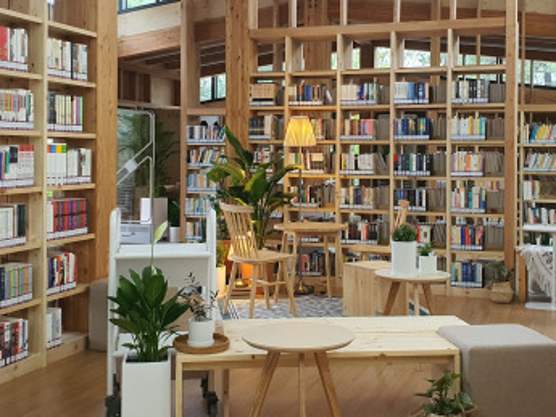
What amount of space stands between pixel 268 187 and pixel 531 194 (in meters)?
4.13

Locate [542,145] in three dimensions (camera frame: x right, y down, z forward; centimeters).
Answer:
(342, -81, 1004)

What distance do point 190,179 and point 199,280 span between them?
630 cm

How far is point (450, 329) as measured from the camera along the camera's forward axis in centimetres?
422

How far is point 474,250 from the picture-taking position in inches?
320

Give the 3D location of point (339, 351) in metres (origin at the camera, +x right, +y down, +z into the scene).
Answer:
(0.30, 0.70, 3.88)

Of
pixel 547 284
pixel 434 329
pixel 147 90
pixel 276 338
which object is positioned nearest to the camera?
pixel 276 338

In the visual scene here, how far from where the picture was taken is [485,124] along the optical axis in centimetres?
808

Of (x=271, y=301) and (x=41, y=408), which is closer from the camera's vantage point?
(x=41, y=408)

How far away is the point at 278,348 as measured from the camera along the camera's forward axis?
3509 millimetres

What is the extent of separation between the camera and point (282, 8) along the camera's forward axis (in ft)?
38.9

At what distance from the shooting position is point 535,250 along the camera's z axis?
7.56 metres

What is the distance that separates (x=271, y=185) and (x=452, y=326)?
12.2 ft

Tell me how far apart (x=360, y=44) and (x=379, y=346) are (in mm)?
8708

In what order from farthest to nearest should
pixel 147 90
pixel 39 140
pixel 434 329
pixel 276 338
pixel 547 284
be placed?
pixel 147 90 → pixel 547 284 → pixel 39 140 → pixel 434 329 → pixel 276 338

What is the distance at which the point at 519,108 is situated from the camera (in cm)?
956

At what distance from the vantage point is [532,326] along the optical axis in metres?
6.64

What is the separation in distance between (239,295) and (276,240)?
0.88 meters

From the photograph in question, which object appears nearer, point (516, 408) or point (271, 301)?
point (516, 408)

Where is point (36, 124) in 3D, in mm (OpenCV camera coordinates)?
(-1624, -566, 5296)

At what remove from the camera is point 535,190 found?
1011cm

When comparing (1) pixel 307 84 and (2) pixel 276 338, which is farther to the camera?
(1) pixel 307 84

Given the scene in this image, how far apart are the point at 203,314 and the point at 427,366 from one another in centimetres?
191
